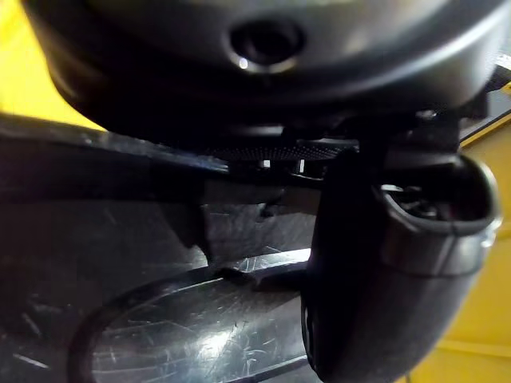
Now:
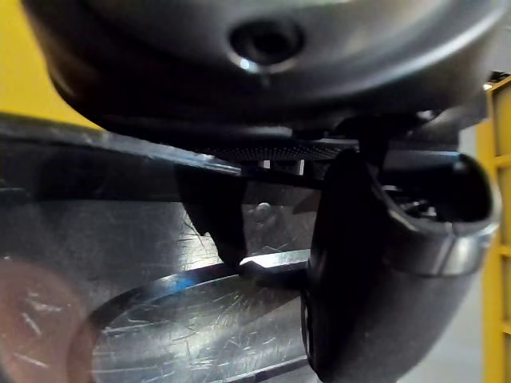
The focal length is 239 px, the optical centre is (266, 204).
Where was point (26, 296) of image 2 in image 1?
moved
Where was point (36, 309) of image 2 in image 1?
moved
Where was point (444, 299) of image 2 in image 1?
on the gripper
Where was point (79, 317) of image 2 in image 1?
moved
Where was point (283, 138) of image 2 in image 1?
on the gripper
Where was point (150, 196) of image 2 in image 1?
on the gripper
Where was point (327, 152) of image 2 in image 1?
on the gripper
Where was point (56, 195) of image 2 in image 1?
on the gripper
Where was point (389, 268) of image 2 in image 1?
on the gripper
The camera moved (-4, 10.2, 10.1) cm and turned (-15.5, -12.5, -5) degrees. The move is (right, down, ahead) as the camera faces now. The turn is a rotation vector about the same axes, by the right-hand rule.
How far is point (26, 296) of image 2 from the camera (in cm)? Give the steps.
Match in image 1: it moved, so can't triangulate
Estimated depth: about 6.2 cm
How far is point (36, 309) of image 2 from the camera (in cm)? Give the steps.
Match in image 1: it moved, so can't triangulate
Estimated depth: about 6.3 cm
